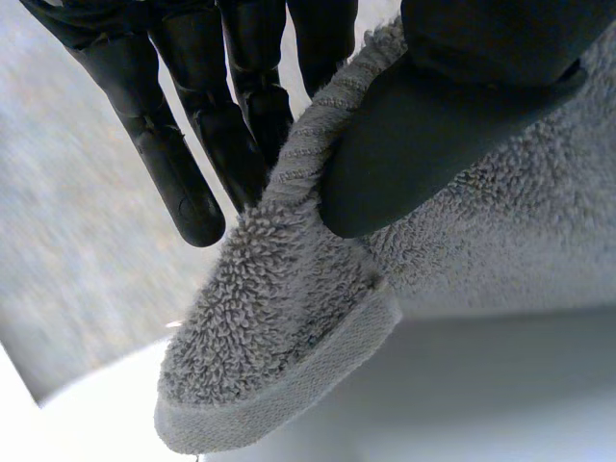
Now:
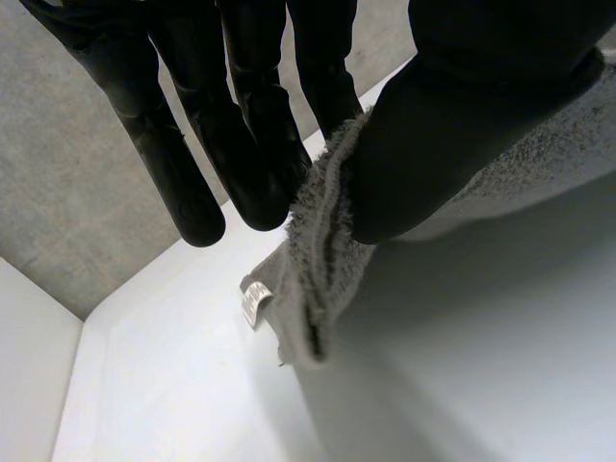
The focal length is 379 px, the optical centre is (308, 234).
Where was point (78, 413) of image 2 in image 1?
out of view
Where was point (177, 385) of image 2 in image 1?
out of view
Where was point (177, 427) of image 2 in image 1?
out of view
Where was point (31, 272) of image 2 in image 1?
[5, 325]
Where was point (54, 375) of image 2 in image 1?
out of view
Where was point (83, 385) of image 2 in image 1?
out of view
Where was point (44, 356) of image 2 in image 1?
out of view
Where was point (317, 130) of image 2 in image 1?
hidden
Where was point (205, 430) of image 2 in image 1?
out of view
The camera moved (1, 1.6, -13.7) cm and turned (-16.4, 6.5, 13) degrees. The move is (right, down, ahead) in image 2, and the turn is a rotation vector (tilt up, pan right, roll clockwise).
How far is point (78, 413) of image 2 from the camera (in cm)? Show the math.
In image 1: out of view, so can't triangulate
Estimated depth ≈ 46.5 cm
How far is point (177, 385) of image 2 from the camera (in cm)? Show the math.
In image 1: out of view, so can't triangulate
Estimated depth ≈ 38.8 cm
